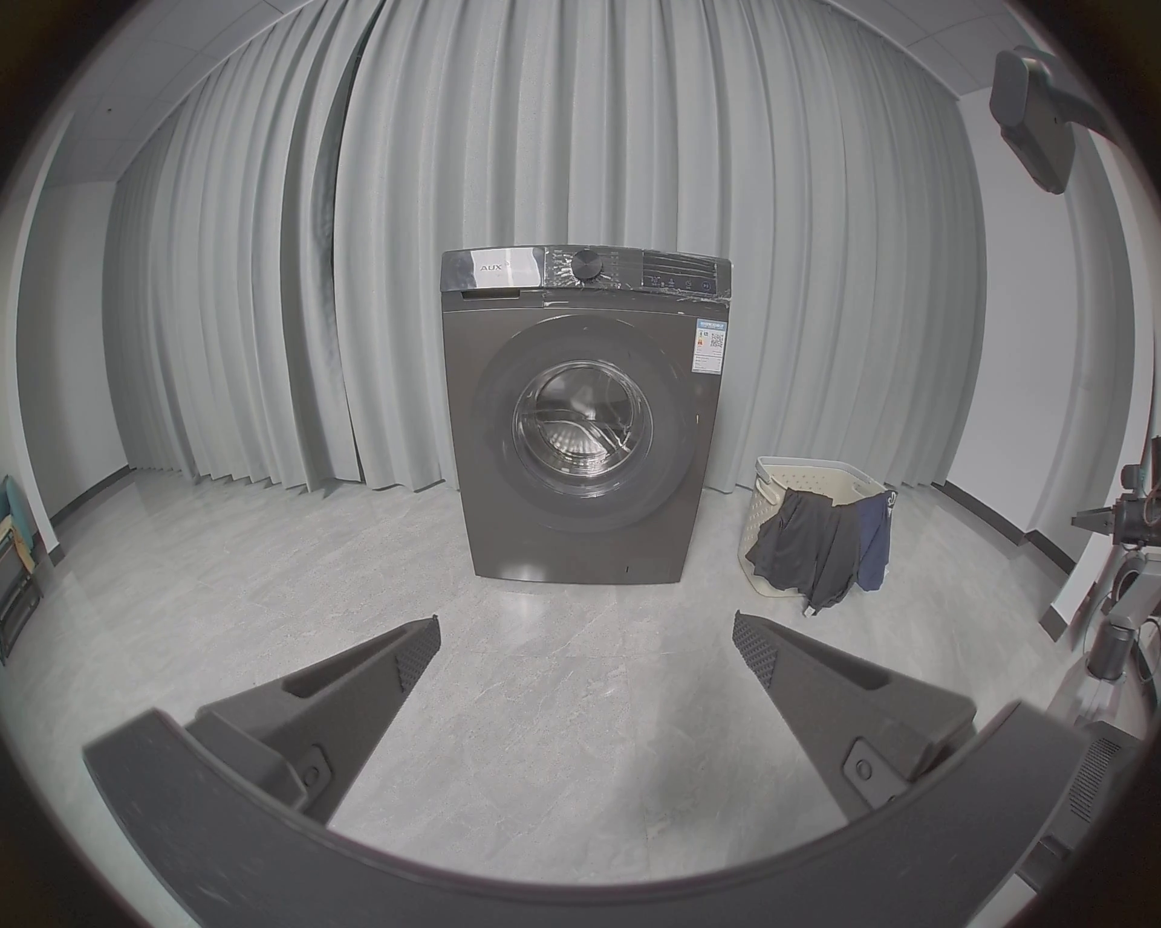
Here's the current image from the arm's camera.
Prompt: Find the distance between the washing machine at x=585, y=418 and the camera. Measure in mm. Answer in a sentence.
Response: In camera coordinates, the washing machine at x=585, y=418 has a depth of 673 mm.

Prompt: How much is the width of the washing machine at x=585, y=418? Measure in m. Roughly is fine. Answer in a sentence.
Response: The washing machine at x=585, y=418 measures 0.58 m across.

